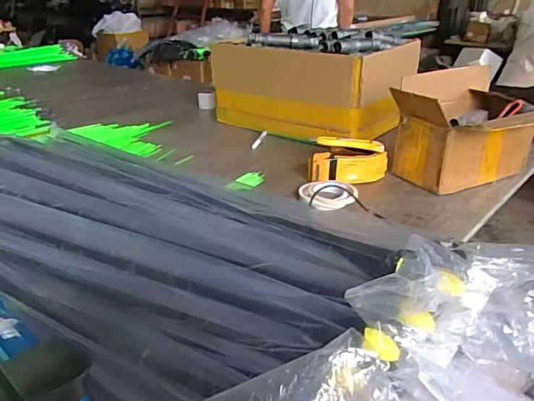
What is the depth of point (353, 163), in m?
0.939
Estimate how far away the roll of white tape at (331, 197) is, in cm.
88.4
